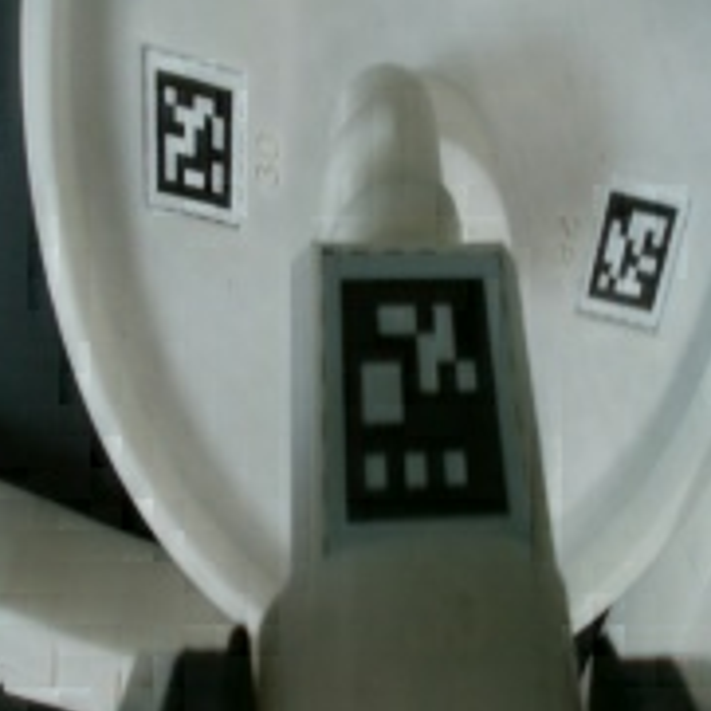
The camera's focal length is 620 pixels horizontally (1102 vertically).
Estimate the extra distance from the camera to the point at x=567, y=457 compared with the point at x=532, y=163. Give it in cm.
~2.9 cm
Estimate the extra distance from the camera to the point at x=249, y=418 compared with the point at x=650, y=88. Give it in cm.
~3.4 cm
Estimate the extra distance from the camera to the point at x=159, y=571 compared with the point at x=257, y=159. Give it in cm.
~3.5 cm
